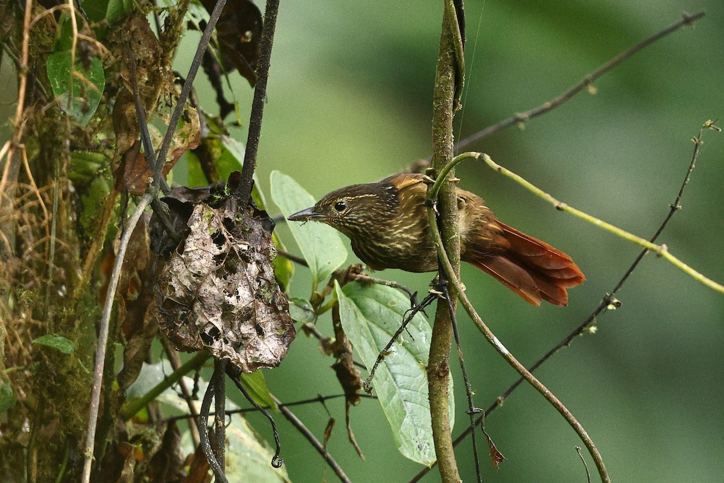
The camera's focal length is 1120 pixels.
Q: Range to the green leaf at (398, 366)?
Options: 3.847 meters | 2.094 meters | 0.621 meters | 1.140 meters
A: 0.621 meters
Q: What's the distance from my viewpoint to the spot at (403, 393)?
Options: 0.611 meters | 0.165 meters | 0.318 meters
A: 0.611 meters
Q: How far into the scene is the bird, counting from the camera?
Options: 1.126 meters | 0.695 meters | 2.953 meters | 1.824 meters
A: 0.695 meters
Q: What distance is the thin twig at (580, 84) from the camera at?
Options: 0.297 meters | 0.764 meters | 1.227 meters | 0.476 meters
A: 0.764 meters
Q: Depth difference? the spot at (374, 316) vs. the spot at (169, 233).
Options: 0.763 meters | 0.372 meters | 0.089 meters | 0.182 meters
A: 0.089 meters
